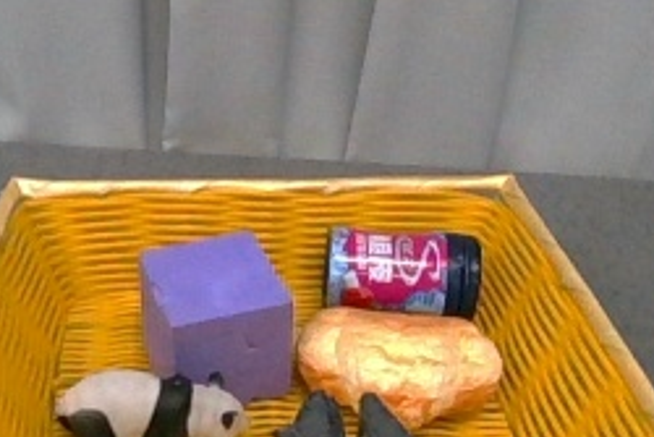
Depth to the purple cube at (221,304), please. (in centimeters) 46.4 centimeters
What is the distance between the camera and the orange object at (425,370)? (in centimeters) 45.9 centimeters
